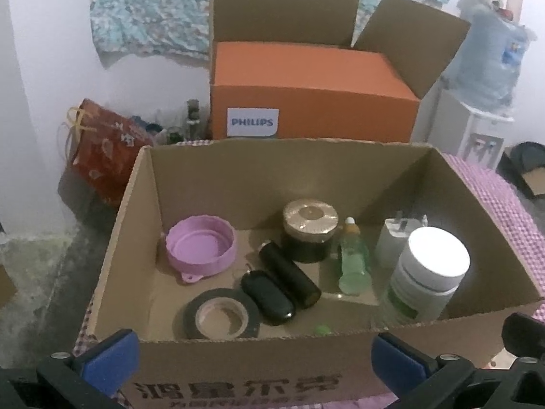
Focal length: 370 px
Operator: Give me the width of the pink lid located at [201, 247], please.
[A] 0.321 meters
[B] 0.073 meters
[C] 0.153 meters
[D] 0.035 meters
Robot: B
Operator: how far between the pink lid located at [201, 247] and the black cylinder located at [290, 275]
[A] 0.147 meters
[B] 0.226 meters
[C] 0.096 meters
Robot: C
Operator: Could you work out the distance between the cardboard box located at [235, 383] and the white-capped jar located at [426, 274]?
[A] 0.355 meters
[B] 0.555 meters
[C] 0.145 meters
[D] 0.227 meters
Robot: C
